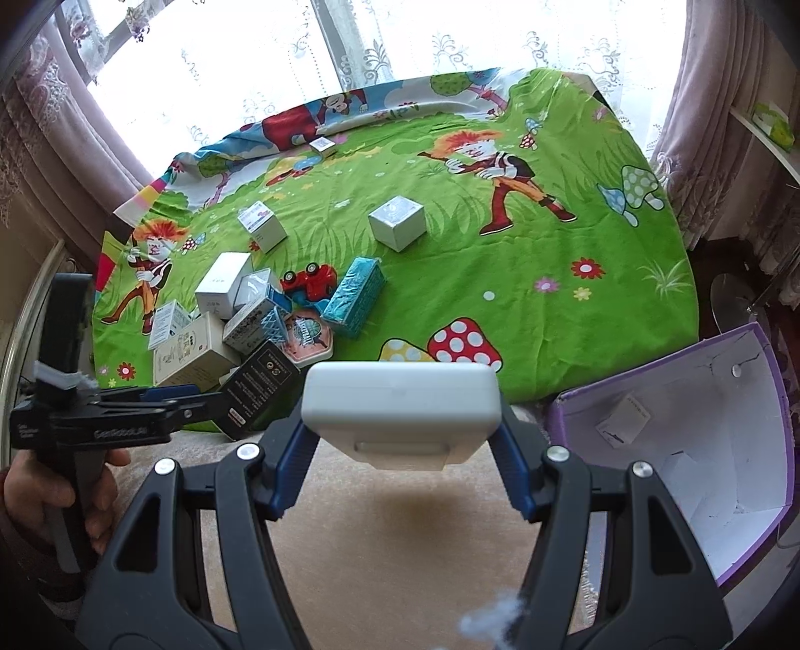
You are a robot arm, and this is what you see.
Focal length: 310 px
- Would a person carrying the small box located at (398,222) over to the white cube located at (259,220) have to move it toward the right or the left side of the photo?
= left
- Is the small box located at (398,222) too wide to fit between gripper fingers opened all the way to 1.5 inches? True or false?
= True
- Imagine sliding the white cube located at (259,220) to where the red toy car located at (318,280) is: how far left/right, up/down and forward/back does it go, by the camera's axes? Use inches. Use signs: + is right and up and forward.
= (+4, -3, -3)
